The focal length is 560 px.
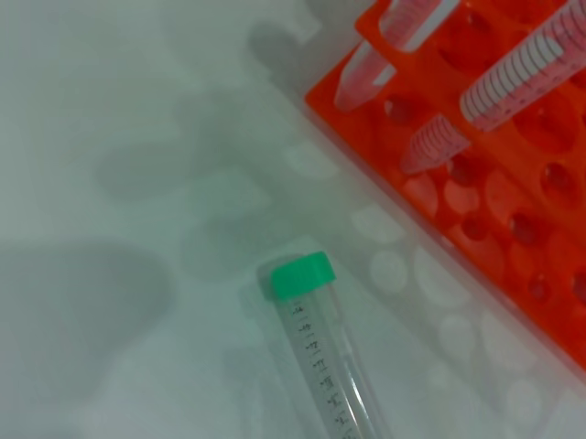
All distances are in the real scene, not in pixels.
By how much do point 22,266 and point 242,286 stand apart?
0.226ft

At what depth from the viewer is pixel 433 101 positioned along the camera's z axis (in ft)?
0.58

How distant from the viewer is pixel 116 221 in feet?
0.61

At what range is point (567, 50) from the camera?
14.6cm

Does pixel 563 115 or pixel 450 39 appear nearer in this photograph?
pixel 563 115

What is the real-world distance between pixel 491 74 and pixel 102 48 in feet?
0.43

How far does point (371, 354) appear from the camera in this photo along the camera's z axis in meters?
0.20

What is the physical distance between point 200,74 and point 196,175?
0.04 m

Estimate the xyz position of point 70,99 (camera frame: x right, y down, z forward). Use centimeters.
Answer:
(-7.4, -4.2, 19.2)

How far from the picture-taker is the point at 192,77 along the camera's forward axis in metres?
0.21

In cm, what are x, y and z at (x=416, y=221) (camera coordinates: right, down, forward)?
(5.2, 0.0, 22.6)

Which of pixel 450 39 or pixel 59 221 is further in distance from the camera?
pixel 450 39

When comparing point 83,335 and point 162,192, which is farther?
point 162,192

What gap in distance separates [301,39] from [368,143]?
0.175 feet

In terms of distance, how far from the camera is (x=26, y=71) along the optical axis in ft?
0.62

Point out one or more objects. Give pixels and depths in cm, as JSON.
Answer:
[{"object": "tube", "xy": [321, 366], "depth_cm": 19.4}]

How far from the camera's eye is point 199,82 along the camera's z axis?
0.21m

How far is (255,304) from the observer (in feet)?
0.63
